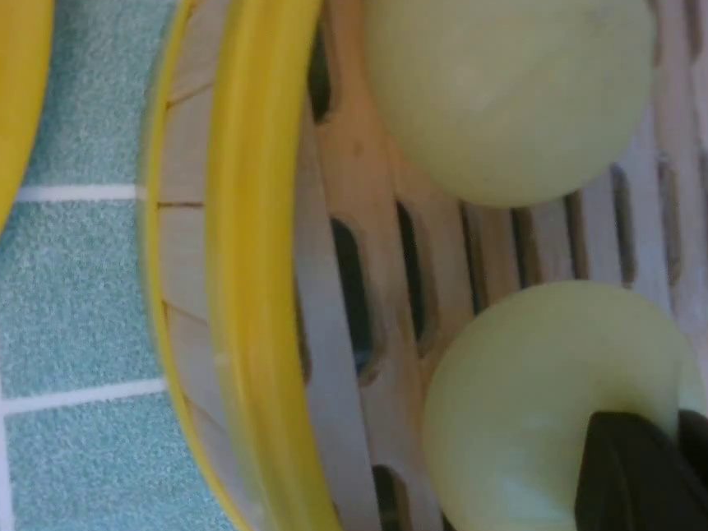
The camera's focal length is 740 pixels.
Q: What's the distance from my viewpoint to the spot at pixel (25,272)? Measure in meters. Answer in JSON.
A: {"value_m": 0.138}
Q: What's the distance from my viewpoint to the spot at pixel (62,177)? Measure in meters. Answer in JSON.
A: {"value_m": 0.140}
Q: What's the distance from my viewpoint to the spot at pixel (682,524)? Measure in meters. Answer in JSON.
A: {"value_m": 0.088}
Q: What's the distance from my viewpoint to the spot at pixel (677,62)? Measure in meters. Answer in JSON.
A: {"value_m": 0.176}
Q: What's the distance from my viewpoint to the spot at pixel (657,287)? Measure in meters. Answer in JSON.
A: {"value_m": 0.179}
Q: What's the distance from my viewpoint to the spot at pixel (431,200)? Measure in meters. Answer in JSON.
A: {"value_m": 0.144}
